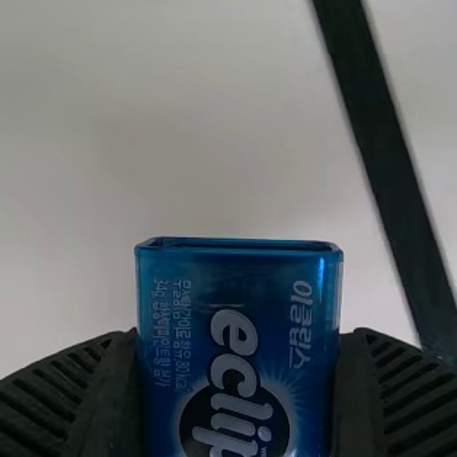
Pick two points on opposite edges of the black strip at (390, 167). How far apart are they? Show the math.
Actual span ≈ 1.7 cm
Edges: (368, 175), (412, 161)
Apparent span = √((412 − 368)² + (175 − 161)²) = 46 px
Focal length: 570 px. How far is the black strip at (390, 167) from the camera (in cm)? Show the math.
Distance from the camera = focal length × actual span ÷ apparent span = 570 × 1.7 ÷ 46 = 21.1 cm
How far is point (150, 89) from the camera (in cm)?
21.1
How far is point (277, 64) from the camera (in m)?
0.207
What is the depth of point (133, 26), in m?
0.209
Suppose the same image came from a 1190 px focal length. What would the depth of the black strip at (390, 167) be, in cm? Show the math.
Distance from the camera = focal length × actual span ÷ apparent span = 1190 × 1.7 ÷ 46 = 44.0 cm
